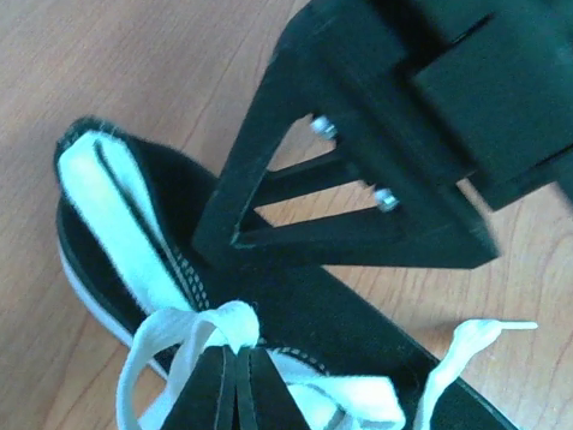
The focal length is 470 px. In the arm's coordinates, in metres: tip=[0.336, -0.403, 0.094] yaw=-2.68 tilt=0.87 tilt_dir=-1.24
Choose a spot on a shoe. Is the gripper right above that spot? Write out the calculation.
Shoe: at (121, 210)
Going straight down, the gripper lands at: (236, 377)
Offset right in the image ≈ -0.030 m
Offset up in the image ≈ 0.048 m
Image right, in the arm's axes = (cos(yaw), sin(yaw)) = (cos(-2.68), sin(-2.68)) = (-0.895, -0.445)
Image up, in the arm's axes = (-sin(yaw), cos(yaw)) = (0.445, -0.895)
Move = offset right × image right + offset up × image up = -0.030 × (-0.895, -0.445) + 0.048 × (0.445, -0.895) = (0.048, -0.030) m
New position = tip + move = (0.336, -0.403) + (0.048, -0.030) = (0.384, -0.433) m
Length of the move = √(0.048² + (-0.030)²) = 0.057 m
Lined up (within 0.02 m)? 0.057 ≥ 0.02, so no
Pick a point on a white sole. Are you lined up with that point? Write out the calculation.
White sole: at (95, 308)
Going straight down, the gripper lands at: (236, 377)
Offset right in the image ≈ -0.039 m
Offset up in the image ≈ 0.026 m
Image right, in the arm's axes = (cos(yaw), sin(yaw)) = (cos(-2.68), sin(-2.68)) = (-0.895, -0.445)
Image up, in the arm's axes = (-sin(yaw), cos(yaw)) = (0.445, -0.895)
Move = offset right × image right + offset up × image up = -0.039 × (-0.895, -0.445) + 0.026 × (0.445, -0.895) = (0.046, -0.006) m
New position = tip + move = (0.336, -0.403) + (0.046, -0.006) = (0.382, -0.409) m
Length of the move = √(0.046² + (-0.006)²) = 0.046 m
Lined up (within 0.02 m)? 0.046 ≥ 0.02, so no
